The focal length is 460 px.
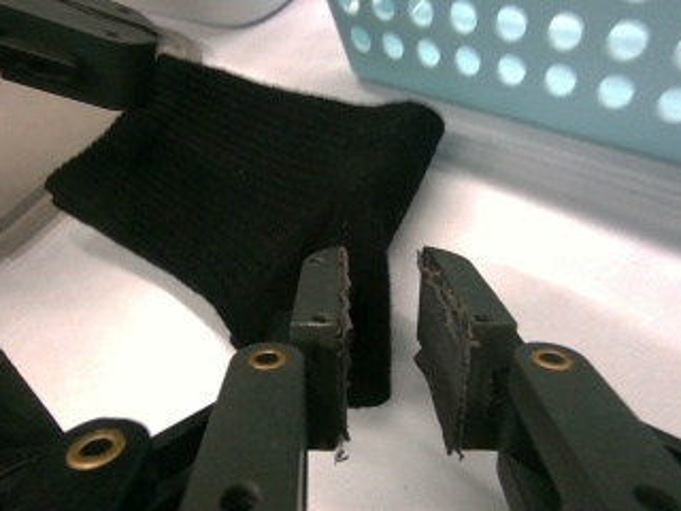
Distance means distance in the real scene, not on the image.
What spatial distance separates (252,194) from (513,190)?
0.09 meters

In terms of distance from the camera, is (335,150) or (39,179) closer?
(335,150)

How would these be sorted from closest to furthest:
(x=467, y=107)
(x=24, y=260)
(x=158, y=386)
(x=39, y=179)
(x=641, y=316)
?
1. (x=641, y=316)
2. (x=158, y=386)
3. (x=467, y=107)
4. (x=24, y=260)
5. (x=39, y=179)

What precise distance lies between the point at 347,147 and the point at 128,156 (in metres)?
0.09

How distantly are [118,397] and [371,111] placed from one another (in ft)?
0.40

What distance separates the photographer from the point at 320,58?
212mm

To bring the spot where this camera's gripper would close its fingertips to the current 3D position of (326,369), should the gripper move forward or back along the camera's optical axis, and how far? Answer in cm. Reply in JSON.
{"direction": "back", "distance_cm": 4.3}

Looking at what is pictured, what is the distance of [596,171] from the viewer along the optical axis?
137 mm

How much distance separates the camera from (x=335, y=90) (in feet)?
0.64

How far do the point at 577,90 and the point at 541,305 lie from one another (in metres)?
0.06

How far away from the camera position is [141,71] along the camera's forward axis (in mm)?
130

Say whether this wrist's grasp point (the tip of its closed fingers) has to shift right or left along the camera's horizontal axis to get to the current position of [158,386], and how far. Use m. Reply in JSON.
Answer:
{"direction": "left", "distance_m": 0.064}

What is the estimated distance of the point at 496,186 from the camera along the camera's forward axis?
0.476ft

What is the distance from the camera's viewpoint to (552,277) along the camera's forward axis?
4.86 inches

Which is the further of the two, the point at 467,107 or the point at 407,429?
the point at 467,107

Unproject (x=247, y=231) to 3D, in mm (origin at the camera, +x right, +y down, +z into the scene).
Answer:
(-29, -8, 145)

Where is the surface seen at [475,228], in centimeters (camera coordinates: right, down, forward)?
(4.1, -0.8, 13.9)

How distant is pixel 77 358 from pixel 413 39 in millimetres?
155

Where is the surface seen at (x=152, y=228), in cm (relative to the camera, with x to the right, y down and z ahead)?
(-6.7, -0.9, 16.4)

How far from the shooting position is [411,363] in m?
0.12

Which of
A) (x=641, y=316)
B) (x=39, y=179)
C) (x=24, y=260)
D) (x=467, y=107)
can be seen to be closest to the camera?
(x=641, y=316)

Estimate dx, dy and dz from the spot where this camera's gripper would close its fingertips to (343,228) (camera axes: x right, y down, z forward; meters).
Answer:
(-0.009, -0.014, 0.013)

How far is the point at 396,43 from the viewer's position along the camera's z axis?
0.16 metres

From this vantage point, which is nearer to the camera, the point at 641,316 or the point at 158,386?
the point at 641,316

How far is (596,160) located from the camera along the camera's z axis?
0.456 feet

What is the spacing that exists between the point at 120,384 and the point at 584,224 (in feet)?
0.48

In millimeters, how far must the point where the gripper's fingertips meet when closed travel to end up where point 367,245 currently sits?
10
